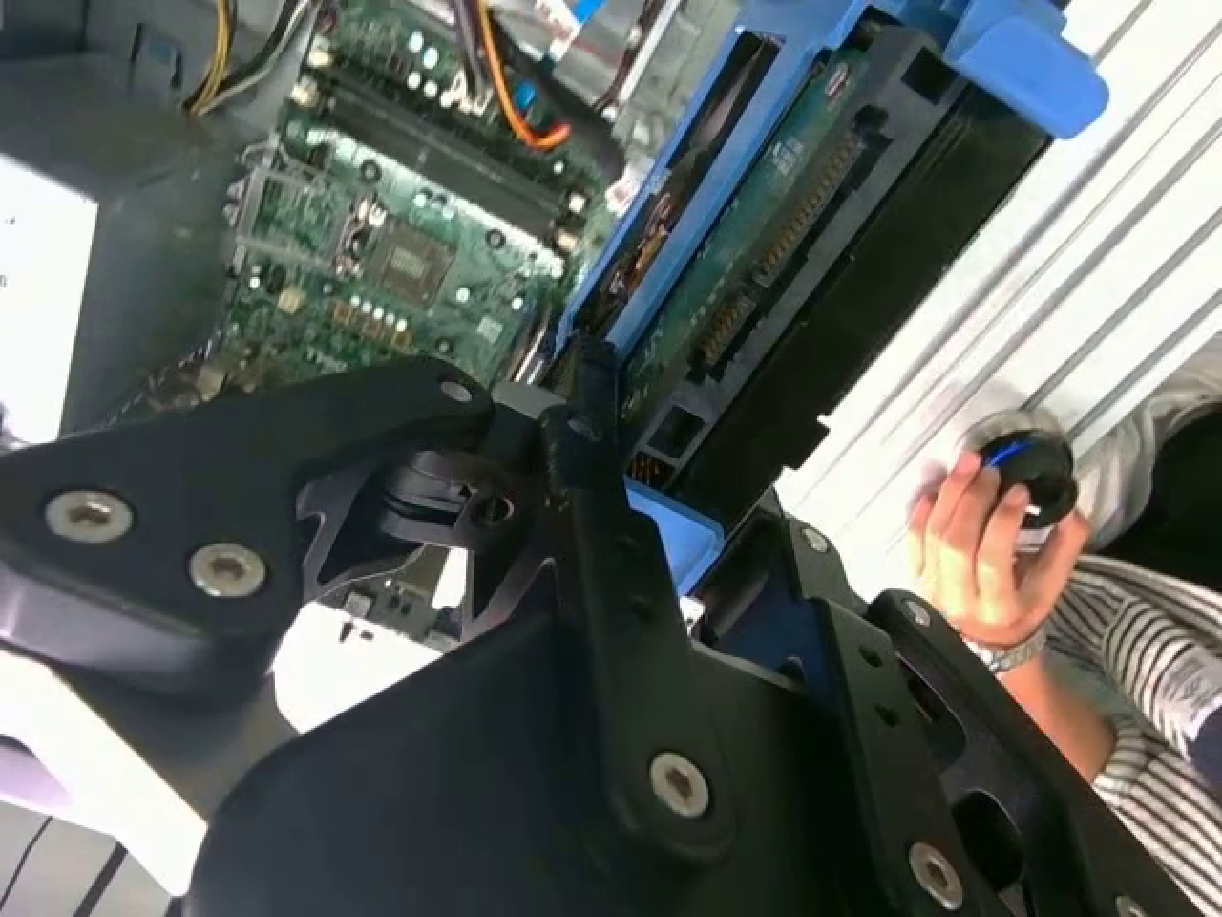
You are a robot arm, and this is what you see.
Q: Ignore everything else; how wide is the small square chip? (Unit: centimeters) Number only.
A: 4.0
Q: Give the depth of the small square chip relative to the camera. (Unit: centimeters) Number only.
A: 43.4
